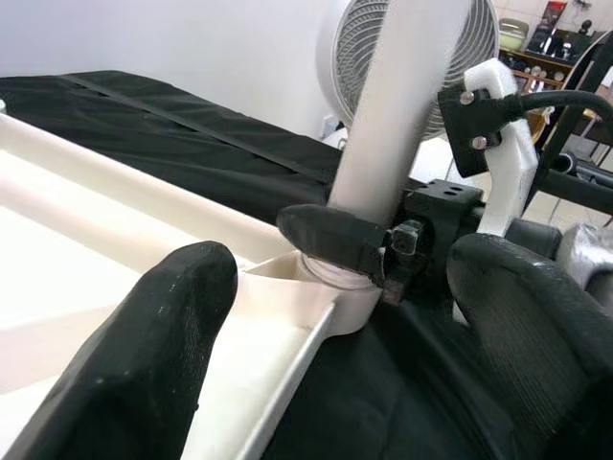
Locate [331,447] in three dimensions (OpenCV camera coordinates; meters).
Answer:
(0.009, 0.085, 0.150)

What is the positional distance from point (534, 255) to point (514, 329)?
0.017m

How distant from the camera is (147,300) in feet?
0.210

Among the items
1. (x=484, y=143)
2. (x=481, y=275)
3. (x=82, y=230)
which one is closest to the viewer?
(x=481, y=275)

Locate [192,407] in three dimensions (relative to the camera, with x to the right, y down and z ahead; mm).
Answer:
(-22, 33, 71)

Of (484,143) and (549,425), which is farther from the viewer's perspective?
(484,143)

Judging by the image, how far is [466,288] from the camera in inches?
3.63

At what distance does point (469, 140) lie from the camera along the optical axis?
15.4 cm

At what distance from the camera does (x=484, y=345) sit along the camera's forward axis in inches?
3.29

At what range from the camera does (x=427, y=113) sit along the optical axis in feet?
0.536

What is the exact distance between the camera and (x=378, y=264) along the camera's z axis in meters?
0.156

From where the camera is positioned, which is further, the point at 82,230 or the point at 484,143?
the point at 82,230

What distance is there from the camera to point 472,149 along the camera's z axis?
0.156m

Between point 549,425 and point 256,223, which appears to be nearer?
point 549,425

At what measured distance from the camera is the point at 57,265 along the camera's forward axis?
19.9cm

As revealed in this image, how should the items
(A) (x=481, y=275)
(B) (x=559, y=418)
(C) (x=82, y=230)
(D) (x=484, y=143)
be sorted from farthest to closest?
(C) (x=82, y=230) → (D) (x=484, y=143) → (A) (x=481, y=275) → (B) (x=559, y=418)

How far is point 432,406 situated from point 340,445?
2.01 inches

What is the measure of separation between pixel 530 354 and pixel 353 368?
5.07 inches

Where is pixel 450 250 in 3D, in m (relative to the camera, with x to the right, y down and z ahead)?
(0.038, 0.005, 0.102)

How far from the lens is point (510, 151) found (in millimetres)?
151

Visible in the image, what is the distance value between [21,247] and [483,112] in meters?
0.235

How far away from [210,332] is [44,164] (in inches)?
8.88
